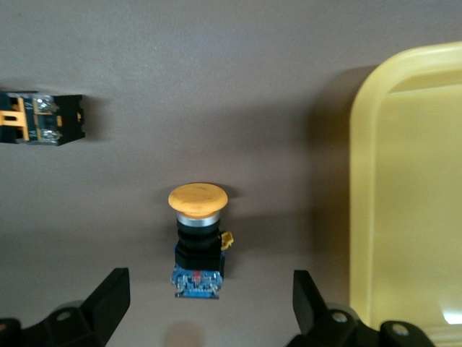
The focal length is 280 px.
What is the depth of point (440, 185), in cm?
19.9
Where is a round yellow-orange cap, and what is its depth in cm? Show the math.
Pixel: (196, 200)
Edge pixels: (168, 200), (227, 200)
Span in the image = 227 - 168 = 59 px
Physical span ≈ 3.8 cm
Depth = focal length × physical span / span in the image = 280 × 3.8 / 59 = 18.0 cm
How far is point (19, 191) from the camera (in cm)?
20.8
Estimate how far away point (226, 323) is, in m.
0.240
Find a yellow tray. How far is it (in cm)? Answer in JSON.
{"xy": [406, 123], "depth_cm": 18.6}
